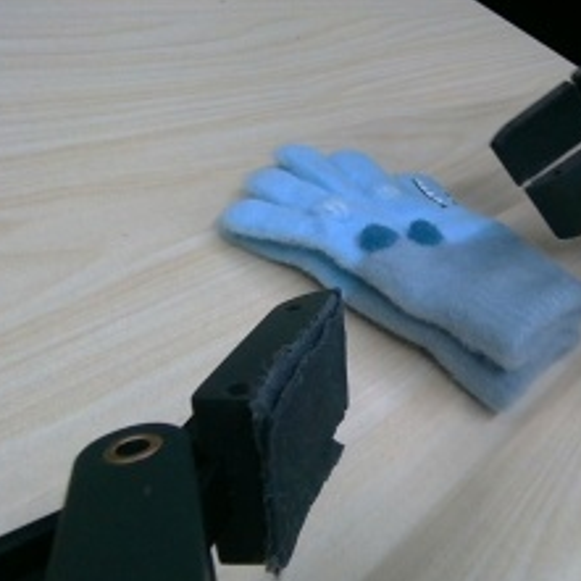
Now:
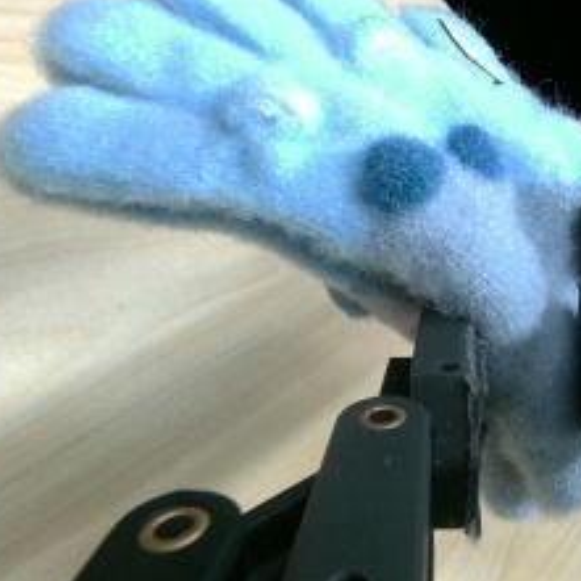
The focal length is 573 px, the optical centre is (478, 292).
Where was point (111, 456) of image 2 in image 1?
[100, 354]
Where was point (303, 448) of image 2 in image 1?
hidden
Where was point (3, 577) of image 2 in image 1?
out of view
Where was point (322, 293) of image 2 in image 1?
hidden
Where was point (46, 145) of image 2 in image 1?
moved
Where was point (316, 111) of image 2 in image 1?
moved
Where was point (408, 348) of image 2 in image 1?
hidden
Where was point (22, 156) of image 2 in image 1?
moved
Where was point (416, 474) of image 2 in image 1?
on the gripper
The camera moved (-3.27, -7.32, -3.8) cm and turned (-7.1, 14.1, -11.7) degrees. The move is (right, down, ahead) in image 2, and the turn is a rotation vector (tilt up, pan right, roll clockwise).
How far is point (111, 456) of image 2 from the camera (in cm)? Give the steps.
In image 1: (100, 354)
Lens distortion: small
Corrected for the turn = (100, 354) rotated by (7.1, -14.1, 11.7) degrees = (-147, 176)
Shift in y = 176 - 456 = -280 px
Pixels from centre = 176 - 292 = -116 px
Depth = (focal length · move down - pixels from centre · move ahead) / shift = (573 · (-7.32) - (-116) · (-3.8)) / (-280) = (-4194.36 - 440.8) / (-280) = -4635.16 / (-280) = 16.6 cm
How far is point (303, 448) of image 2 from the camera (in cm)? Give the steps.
In image 1: hidden, so can't triangulate
Depth ≈ 20.4 cm
